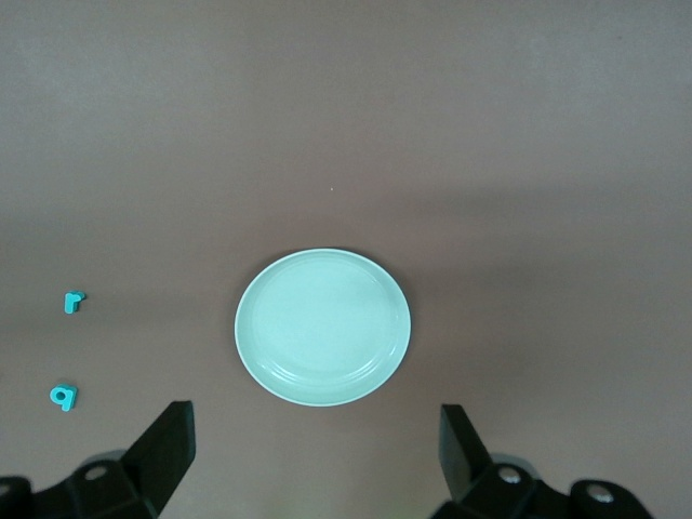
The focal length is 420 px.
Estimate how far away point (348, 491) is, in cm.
58.5
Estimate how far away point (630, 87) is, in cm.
43.8
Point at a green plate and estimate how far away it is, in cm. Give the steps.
Location: (322, 318)
Endpoints: (235, 327), (410, 327)
Apparent size = 410 - 235 = 175 px
True size ~ 19.8 cm
Distance = focal length * true size / apparent size = 420 * 19.8 / 175 = 47.5 cm
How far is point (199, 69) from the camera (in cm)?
40.4
